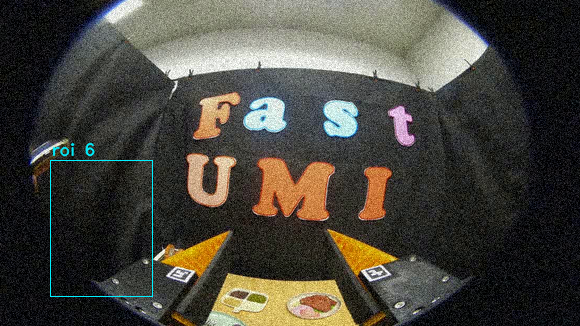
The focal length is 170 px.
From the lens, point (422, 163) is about 77.1 centimeters away.
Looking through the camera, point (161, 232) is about 77.2 centimeters away.
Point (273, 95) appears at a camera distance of 89.1 centimeters.
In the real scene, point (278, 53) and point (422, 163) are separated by 125.4 centimeters, point to point.
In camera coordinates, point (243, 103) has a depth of 89.2 centimeters.
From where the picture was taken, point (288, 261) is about 74.1 centimeters away.
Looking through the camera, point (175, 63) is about 101.4 centimeters away.
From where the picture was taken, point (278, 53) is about 100.9 centimeters away.
